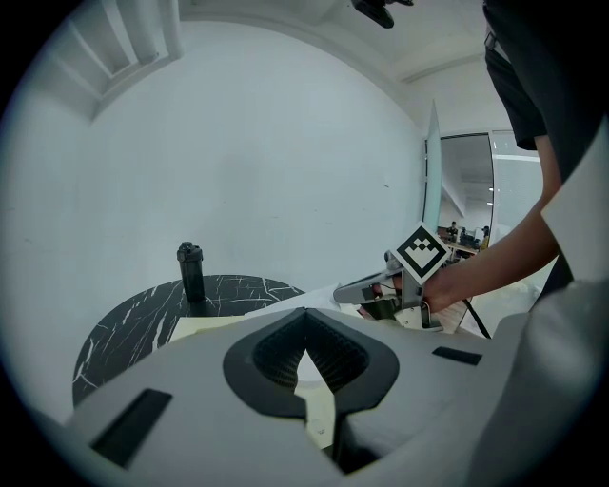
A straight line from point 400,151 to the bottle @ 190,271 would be 2083mm long.
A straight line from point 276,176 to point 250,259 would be 527mm long.
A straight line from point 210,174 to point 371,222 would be 1302mm long.
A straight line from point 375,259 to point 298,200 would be 1031mm long.
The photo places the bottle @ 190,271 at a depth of 409mm.
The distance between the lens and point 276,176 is 815mm.
